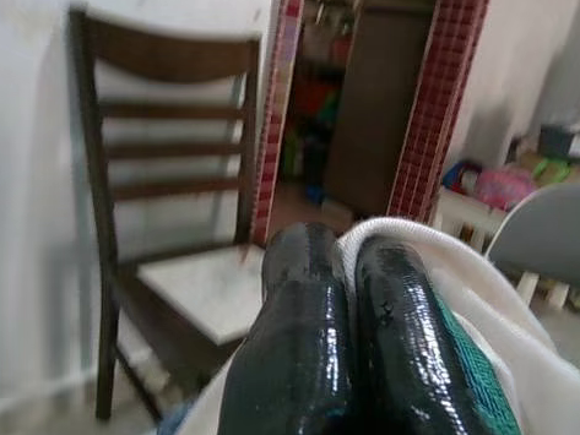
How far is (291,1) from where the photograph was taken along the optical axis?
3.563ft

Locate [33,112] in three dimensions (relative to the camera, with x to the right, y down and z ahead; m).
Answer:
(-0.442, -0.182, 0.872)

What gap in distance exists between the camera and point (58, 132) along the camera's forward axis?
2.975 feet

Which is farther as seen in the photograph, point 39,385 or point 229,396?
point 39,385

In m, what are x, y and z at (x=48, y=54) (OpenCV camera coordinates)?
(-0.410, -0.277, 0.857)

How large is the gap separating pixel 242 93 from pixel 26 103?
16.49 inches

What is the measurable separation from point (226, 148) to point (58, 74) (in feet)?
1.146

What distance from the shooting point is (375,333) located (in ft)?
0.217

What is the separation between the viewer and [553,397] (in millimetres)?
102

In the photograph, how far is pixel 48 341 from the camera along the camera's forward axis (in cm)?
101.4

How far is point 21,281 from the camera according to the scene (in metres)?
0.943

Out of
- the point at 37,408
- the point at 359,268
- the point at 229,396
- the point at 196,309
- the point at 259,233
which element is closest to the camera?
the point at 229,396

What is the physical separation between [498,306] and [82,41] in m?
0.888

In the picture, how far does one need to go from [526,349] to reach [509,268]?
0.770 m

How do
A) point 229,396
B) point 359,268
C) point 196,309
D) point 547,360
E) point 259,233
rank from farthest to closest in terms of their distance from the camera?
1. point 259,233
2. point 196,309
3. point 547,360
4. point 359,268
5. point 229,396

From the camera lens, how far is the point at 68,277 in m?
1.002

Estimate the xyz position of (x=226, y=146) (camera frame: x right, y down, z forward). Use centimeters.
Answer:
(-13.8, -15.4, 108.1)

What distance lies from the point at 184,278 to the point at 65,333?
322mm

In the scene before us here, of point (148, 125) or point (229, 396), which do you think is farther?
point (148, 125)

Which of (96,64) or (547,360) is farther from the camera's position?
(96,64)

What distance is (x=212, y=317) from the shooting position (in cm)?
81.9

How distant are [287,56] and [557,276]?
2.394 ft

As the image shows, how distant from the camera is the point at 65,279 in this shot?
100.0cm
